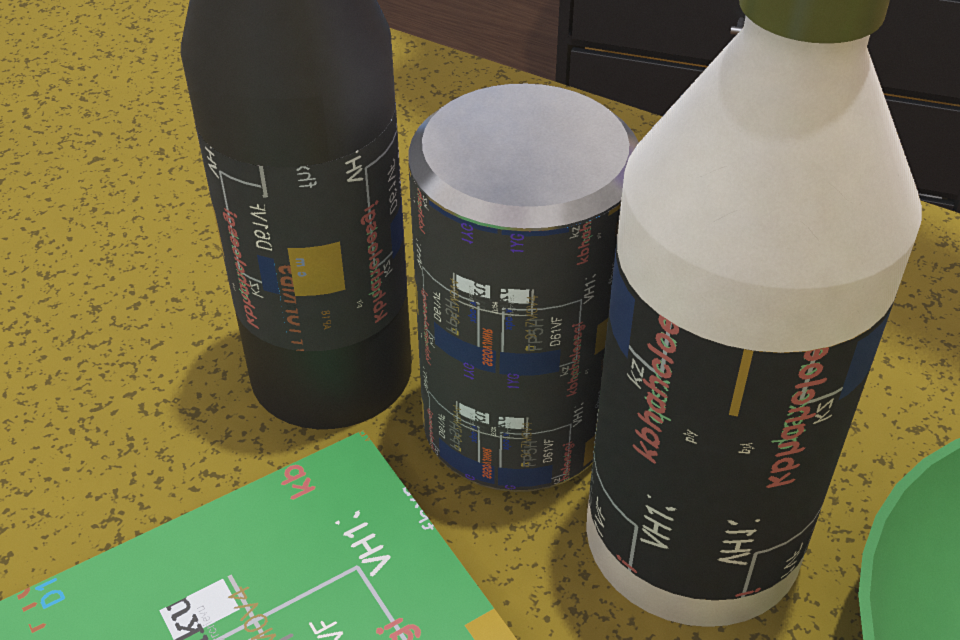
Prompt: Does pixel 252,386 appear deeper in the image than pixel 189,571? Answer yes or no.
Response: yes

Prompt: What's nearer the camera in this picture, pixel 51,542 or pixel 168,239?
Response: pixel 51,542

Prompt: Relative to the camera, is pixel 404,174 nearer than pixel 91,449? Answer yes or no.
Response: no

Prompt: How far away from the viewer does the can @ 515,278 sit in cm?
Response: 31.2 centimetres

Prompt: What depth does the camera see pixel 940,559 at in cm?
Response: 34.6 centimetres

